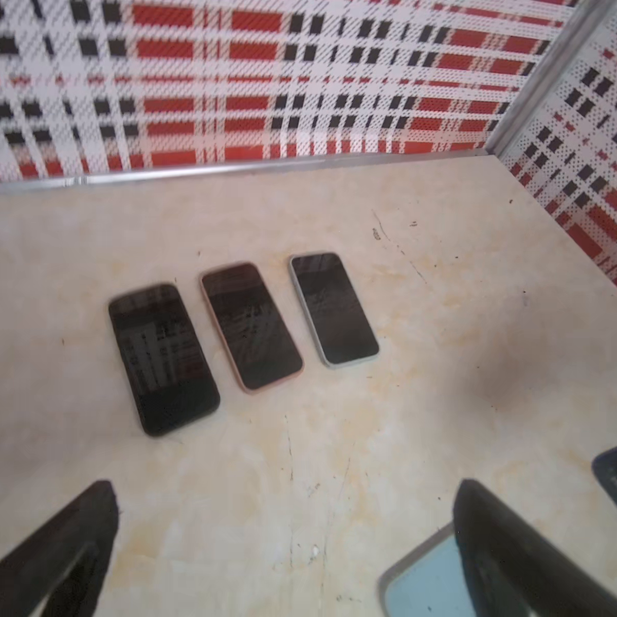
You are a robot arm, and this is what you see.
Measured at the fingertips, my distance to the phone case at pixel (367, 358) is 32.1 centimeters.
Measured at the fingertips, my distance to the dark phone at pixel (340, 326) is 32.6 centimeters.
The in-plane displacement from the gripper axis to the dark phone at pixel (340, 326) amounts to 7.1 centimeters to the right and 11.8 centimeters down.
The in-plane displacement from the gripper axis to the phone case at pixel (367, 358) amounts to 10.0 centimeters to the right and 14.3 centimeters down.
